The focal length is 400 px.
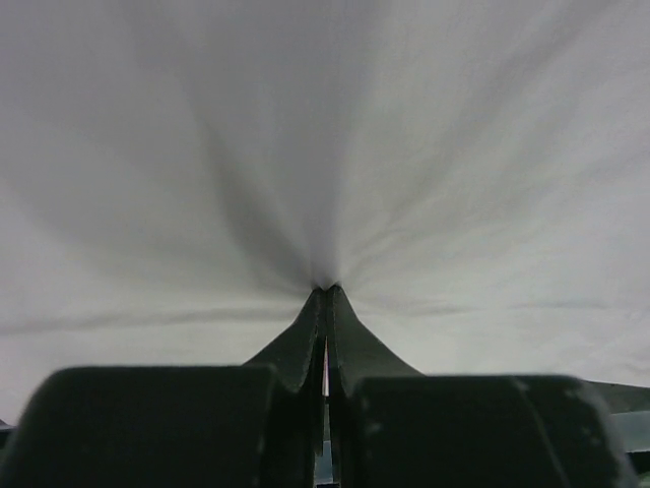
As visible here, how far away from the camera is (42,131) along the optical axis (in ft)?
0.262

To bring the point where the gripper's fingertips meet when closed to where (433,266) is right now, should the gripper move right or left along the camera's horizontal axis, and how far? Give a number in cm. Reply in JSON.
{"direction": "right", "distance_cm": 3.7}

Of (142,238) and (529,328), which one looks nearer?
(142,238)

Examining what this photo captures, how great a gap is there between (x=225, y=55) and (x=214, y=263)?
2.71 inches

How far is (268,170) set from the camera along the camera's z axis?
9.4cm

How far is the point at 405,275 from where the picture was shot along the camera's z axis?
14.0 cm

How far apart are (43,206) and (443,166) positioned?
9.9 centimetres

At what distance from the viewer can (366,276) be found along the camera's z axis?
138mm

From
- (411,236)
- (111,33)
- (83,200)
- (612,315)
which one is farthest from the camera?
(612,315)

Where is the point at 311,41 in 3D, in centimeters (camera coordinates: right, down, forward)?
(-0.3, -3.6, 7.0)

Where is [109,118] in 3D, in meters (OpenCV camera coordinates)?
(-0.044, -0.025, 0.079)

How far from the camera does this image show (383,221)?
114 mm

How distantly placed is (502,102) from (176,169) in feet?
0.242

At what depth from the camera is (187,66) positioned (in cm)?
7.2

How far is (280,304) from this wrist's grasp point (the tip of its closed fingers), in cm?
1.8

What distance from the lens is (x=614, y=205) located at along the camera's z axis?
11.8 centimetres

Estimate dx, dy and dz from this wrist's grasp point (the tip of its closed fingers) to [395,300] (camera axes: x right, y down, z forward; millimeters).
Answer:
(27, 3, 6)

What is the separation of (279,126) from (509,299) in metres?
0.126

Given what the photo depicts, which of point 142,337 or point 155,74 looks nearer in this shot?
point 155,74

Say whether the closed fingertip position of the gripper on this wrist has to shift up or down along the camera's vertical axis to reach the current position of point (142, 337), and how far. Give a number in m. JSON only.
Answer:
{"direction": "down", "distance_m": 0.019}

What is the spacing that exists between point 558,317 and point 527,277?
0.168 feet

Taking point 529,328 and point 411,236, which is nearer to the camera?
point 411,236

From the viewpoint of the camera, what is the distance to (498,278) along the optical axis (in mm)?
149

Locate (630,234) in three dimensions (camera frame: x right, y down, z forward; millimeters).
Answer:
(100, -4, 131)

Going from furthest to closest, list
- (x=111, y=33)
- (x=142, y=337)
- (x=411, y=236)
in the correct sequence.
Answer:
1. (x=142, y=337)
2. (x=411, y=236)
3. (x=111, y=33)

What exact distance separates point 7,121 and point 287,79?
56 millimetres

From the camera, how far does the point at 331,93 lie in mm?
79
